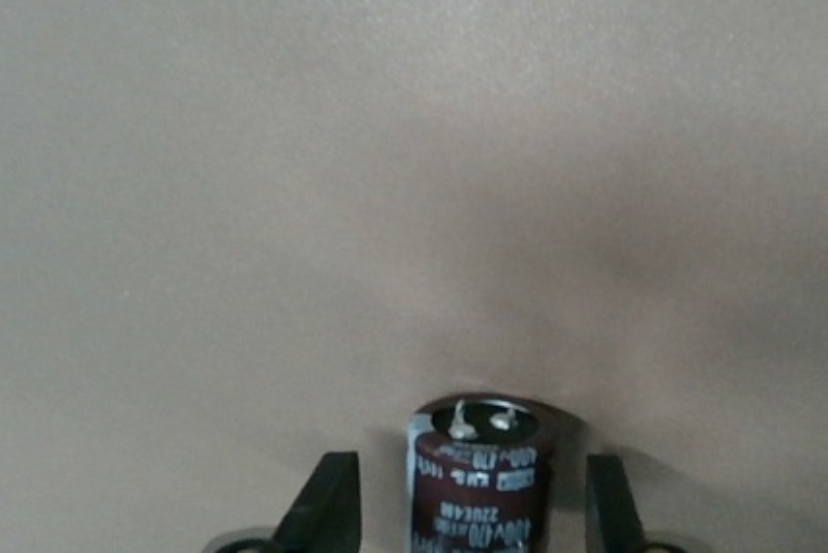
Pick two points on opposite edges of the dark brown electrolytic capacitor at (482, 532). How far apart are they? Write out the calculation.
True span ≈ 2.6 cm
Endpoints: (409, 528), (545, 536)
Span in the image = √((545 - 409)² + (536 - 528)²) = 136 px
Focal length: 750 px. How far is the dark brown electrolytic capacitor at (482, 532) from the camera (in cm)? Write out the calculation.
Depth = focal length × true span / span in the image = 750 × 2.6 / 136 = 14.3 cm
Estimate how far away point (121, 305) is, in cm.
17.8
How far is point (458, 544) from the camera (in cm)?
13.8
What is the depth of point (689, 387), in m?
0.15
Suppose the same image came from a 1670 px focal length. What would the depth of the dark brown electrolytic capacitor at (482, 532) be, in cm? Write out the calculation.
Depth = focal length × true span / span in the image = 1670 × 2.6 / 136 = 31.9 cm
